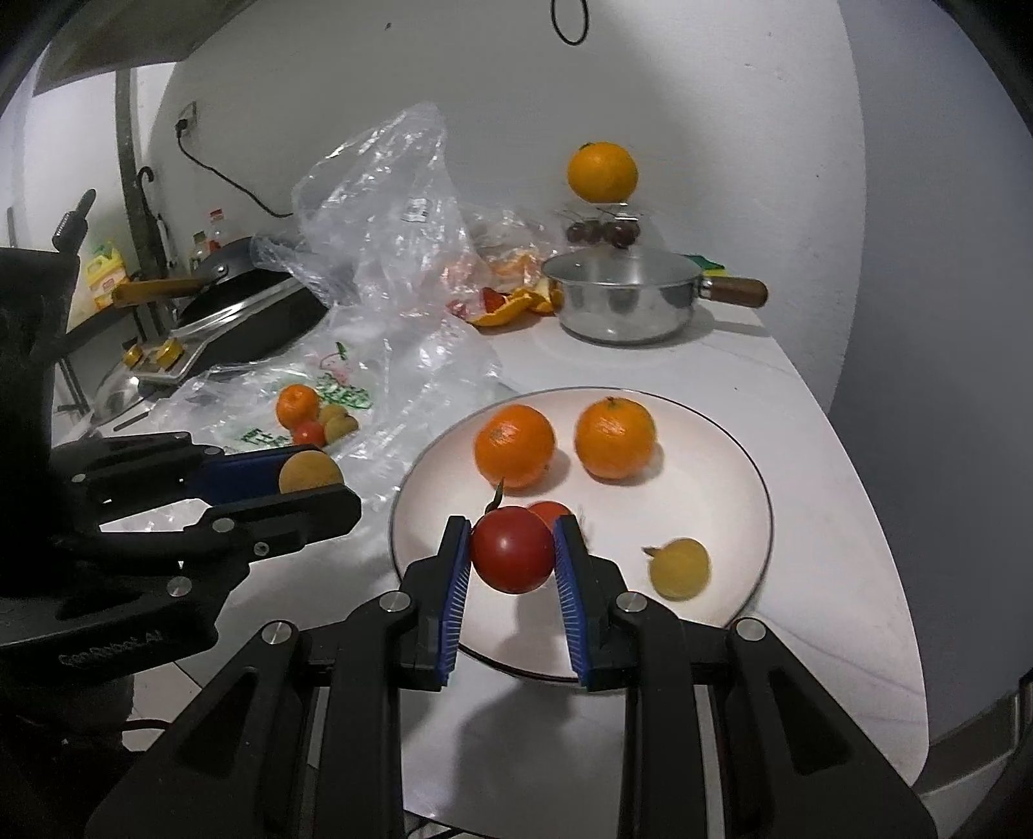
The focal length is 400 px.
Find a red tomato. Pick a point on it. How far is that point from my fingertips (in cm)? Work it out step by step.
Where the fingertips would meet: at (513, 532), depth ~ 12.9 cm
Red tomato: at (512, 549), depth ~ 10.7 cm
Ahead = object depth - fingertip depth = 10.7 - 12.9 = -2.2 cm
Right of the fingertips ~ 0.0 cm
Down from the fingertips ~ -0.1 cm
Straight-line distance = sqrt(ahead**2 + right**2 + down**2) = sqrt((-2.2)**2 + 0.0**2 + (-0.1)**2) = 2.2 cm
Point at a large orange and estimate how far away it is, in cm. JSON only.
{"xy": [602, 171], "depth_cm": 42.2}
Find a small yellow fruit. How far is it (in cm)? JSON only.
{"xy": [680, 568], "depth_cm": 13.9}
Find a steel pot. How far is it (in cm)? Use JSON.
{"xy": [623, 301], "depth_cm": 32.4}
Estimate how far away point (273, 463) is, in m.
0.131
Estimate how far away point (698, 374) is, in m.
0.305
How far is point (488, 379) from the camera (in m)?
0.247
